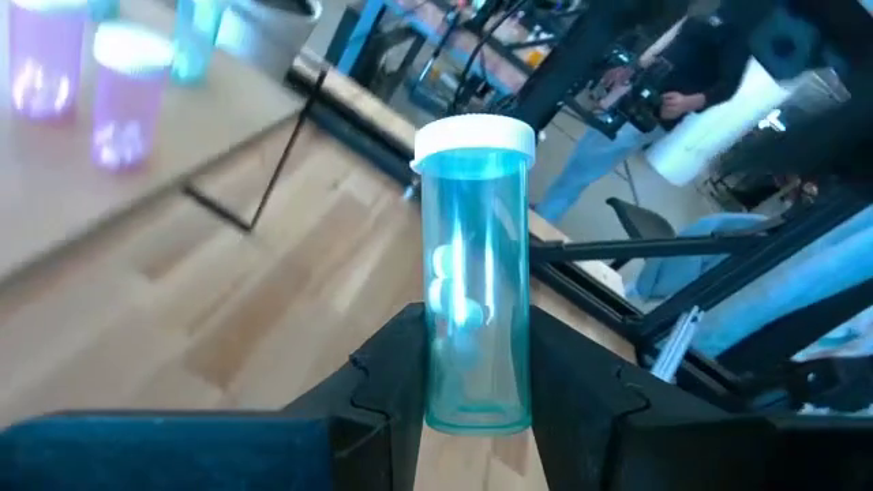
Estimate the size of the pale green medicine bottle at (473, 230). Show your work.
Physical span ≈ 6.6 cm
Endpoints: (473, 113), (473, 434)
Apparent span = 434 - 113 = 321 px
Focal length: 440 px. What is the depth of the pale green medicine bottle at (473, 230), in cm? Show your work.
Distance = focal length × physical span / apparent span = 440 × 6.6 / 321 = 9.0 cm
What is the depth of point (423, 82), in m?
2.466
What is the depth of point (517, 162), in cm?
9.7
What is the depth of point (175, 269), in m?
0.354
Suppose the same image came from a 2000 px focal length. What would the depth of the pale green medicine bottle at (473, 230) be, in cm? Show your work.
Distance = focal length × physical span / apparent span = 2000 × 6.6 / 321 = 41.1 cm
